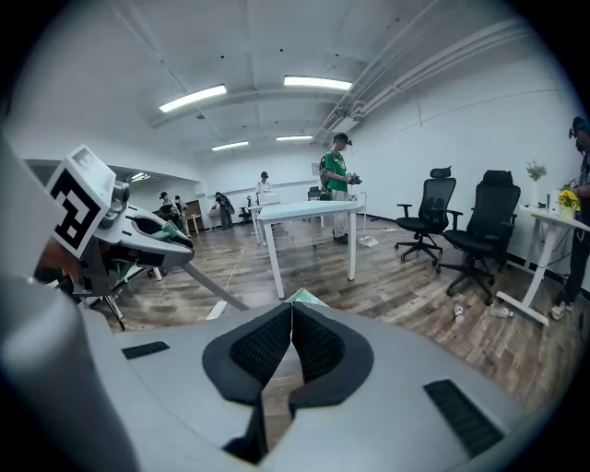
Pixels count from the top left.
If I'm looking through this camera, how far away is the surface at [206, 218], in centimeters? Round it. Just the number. 516
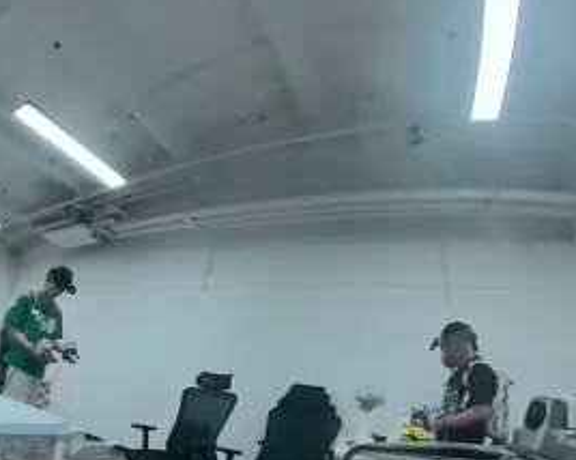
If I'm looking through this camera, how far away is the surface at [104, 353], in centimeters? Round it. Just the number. 345
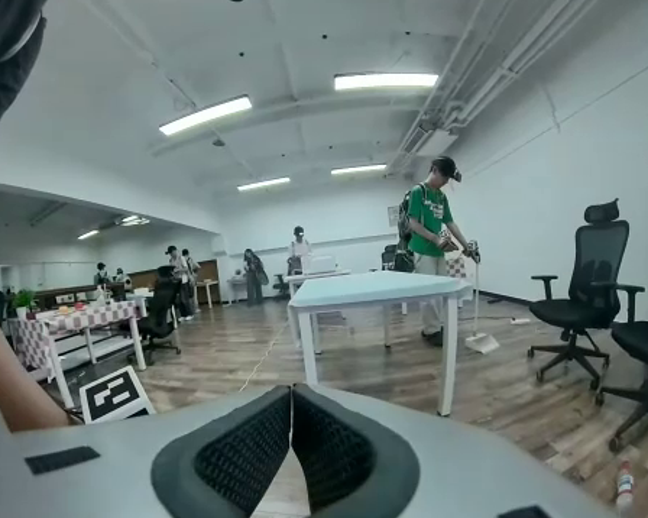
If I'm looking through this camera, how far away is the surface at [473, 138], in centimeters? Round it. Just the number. 319
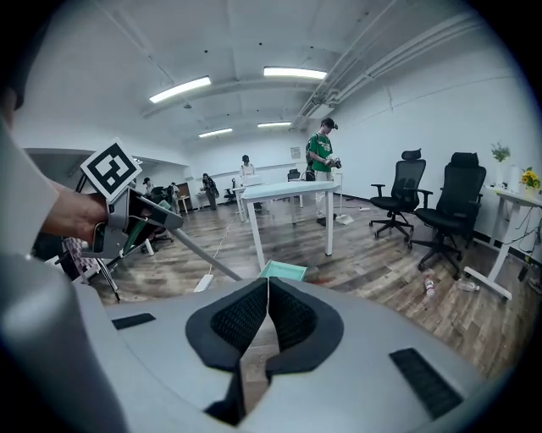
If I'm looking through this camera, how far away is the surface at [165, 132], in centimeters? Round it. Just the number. 319
